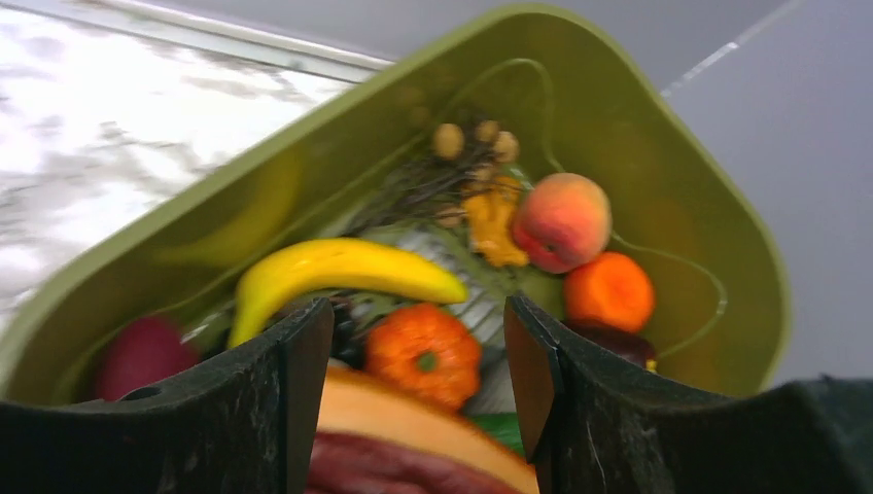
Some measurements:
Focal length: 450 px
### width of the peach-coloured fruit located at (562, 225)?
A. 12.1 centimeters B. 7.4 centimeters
B

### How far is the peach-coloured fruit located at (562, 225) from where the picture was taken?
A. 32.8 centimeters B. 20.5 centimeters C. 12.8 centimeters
A

